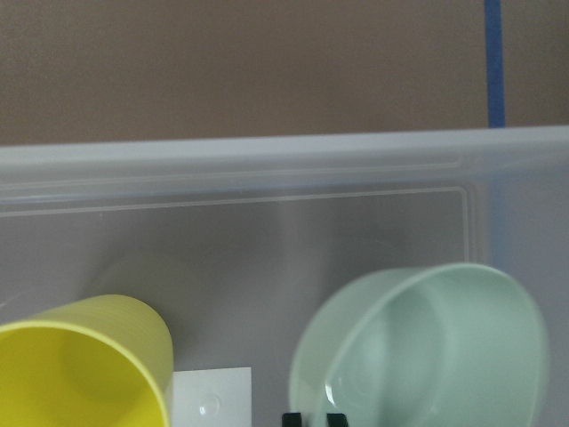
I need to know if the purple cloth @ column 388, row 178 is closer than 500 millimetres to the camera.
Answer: This photo doesn't show any purple cloth.
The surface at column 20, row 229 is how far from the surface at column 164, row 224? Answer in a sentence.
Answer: Measured in 3D, the distance from the surface at column 164, row 224 to the surface at column 20, row 229 is 70 millimetres.
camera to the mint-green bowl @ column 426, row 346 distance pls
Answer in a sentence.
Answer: In camera coordinates, the mint-green bowl @ column 426, row 346 has a depth of 218 millimetres.
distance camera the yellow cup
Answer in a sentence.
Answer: The estimated depth of the yellow cup from the camera is 211 millimetres.
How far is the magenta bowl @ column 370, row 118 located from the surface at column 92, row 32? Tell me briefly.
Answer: There isn't a magenta bowl in this view.
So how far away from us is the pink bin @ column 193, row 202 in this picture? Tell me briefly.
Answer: No pink bin in view, so I can't say.
